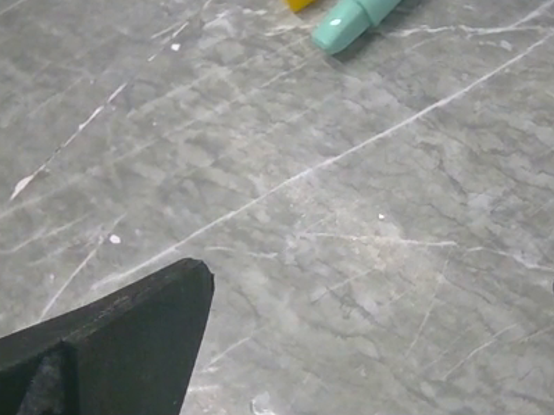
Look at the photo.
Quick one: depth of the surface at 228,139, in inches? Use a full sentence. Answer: In this image, the depth of the surface at 228,139 is roughly 16.1in.
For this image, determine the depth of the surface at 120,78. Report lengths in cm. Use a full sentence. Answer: The surface at 120,78 has a depth from the camera of 45.7cm.
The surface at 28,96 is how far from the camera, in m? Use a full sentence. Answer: In this image, the depth of the surface at 28,96 is roughly 0.479m.
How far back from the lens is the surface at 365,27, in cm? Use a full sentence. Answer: The estimated depth of the surface at 365,27 from the camera is 38.5cm.
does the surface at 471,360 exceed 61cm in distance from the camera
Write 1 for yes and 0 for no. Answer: 0
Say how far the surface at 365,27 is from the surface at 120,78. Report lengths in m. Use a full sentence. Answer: The surface at 365,27 and the surface at 120,78 are 0.182m apart.
